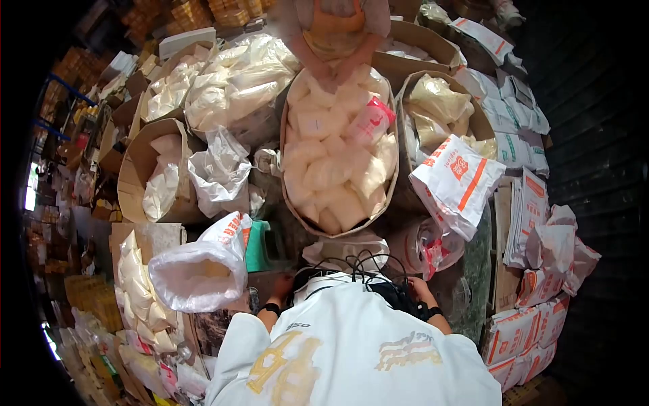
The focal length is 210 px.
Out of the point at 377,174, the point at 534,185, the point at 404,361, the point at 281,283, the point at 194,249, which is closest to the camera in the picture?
the point at 404,361

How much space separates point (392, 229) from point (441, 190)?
2.249ft

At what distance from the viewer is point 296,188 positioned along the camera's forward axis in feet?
2.755

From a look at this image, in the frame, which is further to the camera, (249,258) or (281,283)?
(249,258)

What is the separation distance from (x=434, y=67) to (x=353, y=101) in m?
0.651

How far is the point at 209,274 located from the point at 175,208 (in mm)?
407

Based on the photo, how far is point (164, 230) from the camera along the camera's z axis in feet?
2.567

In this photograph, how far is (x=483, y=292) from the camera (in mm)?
1439

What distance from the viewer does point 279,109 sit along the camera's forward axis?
102.1 cm

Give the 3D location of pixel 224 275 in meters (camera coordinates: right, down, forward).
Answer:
(-0.603, 0.351, 0.943)

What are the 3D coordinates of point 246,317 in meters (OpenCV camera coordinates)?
(-0.201, 0.237, 0.379)

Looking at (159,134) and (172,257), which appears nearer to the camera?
(172,257)

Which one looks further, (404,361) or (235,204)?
(235,204)

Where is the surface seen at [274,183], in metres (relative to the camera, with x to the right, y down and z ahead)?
(-0.364, -0.142, 1.140)

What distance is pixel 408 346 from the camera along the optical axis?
0.257 meters

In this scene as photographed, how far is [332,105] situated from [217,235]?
0.731 m

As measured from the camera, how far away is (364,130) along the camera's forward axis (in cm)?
85.0

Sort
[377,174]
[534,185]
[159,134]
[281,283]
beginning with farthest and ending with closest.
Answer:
1. [534,185]
2. [159,134]
3. [377,174]
4. [281,283]

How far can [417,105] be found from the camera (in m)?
1.030

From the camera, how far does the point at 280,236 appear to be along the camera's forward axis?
4.622 ft

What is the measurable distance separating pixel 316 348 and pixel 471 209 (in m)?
0.866

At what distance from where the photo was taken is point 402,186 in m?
1.001

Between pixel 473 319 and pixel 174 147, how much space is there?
2761 mm
